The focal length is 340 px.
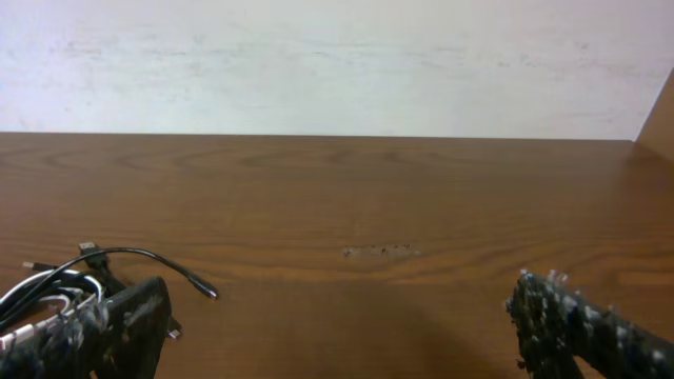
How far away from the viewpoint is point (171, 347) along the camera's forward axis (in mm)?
263

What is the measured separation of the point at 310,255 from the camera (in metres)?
0.354

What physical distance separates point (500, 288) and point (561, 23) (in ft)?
1.430

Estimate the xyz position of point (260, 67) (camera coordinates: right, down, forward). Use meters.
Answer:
(-0.117, -0.192, 0.546)

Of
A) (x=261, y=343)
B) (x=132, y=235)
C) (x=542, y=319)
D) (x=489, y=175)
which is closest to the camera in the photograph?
(x=542, y=319)

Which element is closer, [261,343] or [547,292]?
[547,292]

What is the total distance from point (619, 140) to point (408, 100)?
400 millimetres

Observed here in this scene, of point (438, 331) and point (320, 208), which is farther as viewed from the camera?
point (320, 208)

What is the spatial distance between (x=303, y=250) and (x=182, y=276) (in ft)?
0.393

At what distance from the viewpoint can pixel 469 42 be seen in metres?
0.525

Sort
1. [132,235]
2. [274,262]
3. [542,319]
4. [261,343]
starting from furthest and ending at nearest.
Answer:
1. [132,235]
2. [274,262]
3. [261,343]
4. [542,319]

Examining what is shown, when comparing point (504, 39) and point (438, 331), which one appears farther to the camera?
point (504, 39)

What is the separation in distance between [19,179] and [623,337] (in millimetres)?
641

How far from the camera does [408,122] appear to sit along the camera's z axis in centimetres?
59.3

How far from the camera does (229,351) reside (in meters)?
0.261

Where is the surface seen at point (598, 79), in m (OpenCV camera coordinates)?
(0.433, -0.178, 0.553)

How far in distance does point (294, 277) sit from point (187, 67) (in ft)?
1.335

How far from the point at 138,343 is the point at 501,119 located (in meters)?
0.630

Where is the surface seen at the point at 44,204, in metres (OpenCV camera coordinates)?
(-0.361, 0.021, 0.422)

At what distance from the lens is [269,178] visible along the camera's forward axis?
18.99 inches

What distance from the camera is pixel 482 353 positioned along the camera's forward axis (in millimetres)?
262

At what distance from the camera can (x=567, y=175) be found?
0.505 metres

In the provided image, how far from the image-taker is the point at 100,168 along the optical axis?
1.634 feet
